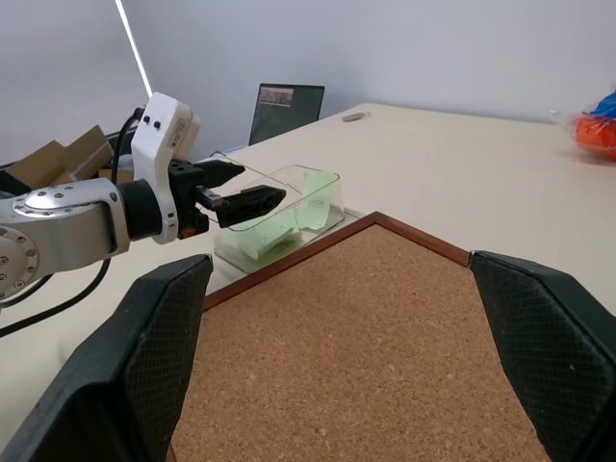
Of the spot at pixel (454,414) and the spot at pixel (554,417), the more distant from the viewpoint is the spot at pixel (454,414).
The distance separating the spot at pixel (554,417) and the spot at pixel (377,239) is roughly 31.8 cm.
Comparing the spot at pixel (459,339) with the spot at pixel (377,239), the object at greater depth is the spot at pixel (377,239).
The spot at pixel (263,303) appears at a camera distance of 32.7 cm.
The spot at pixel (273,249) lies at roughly 41.4 cm from the camera.
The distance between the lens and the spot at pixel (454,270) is 31.7 cm.
